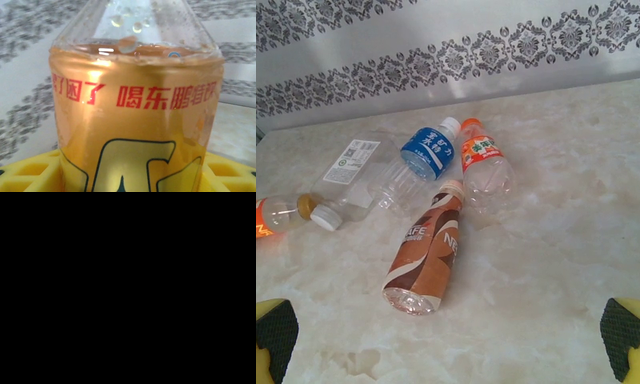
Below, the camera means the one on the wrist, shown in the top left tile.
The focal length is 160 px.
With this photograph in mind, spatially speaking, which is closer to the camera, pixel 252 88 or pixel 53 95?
pixel 53 95

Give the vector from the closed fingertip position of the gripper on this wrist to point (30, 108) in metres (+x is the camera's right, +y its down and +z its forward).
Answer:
(-0.191, -0.012, 0.219)

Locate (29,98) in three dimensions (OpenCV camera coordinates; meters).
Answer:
(-0.189, 0.002, 0.307)

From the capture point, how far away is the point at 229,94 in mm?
555

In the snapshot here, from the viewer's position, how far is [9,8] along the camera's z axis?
255 millimetres

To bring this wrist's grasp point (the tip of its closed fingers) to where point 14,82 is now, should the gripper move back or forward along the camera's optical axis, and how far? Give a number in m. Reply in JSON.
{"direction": "forward", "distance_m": 0.186}

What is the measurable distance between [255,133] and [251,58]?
227 mm

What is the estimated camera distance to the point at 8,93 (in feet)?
0.903

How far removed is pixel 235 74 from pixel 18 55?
58.0cm

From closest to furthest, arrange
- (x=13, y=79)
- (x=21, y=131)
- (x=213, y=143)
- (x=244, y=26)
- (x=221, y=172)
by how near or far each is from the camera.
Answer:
(x=221, y=172) < (x=13, y=79) < (x=21, y=131) < (x=244, y=26) < (x=213, y=143)

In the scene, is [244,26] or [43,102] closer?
[43,102]

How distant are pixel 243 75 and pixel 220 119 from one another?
6.23 inches

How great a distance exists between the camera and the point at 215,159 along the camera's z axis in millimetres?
73

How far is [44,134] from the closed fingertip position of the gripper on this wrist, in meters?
0.315

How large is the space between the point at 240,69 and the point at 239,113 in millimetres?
157

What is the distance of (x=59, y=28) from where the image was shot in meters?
0.331

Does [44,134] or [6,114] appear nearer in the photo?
[6,114]

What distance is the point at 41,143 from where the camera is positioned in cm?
34.6

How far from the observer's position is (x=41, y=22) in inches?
11.79

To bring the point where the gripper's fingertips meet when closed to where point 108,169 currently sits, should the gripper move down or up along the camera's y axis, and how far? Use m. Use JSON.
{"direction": "up", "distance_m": 0.016}

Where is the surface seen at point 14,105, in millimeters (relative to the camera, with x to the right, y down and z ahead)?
(-204, 16, 287)

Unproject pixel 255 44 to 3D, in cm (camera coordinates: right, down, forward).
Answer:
(34.1, -13.8, 41.0)

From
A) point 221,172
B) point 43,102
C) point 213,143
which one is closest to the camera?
point 221,172

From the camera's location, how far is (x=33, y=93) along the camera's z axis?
12.30 inches

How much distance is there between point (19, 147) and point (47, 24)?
0.816ft

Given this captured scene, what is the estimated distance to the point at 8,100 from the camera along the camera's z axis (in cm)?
27.8

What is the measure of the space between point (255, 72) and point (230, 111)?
0.498ft
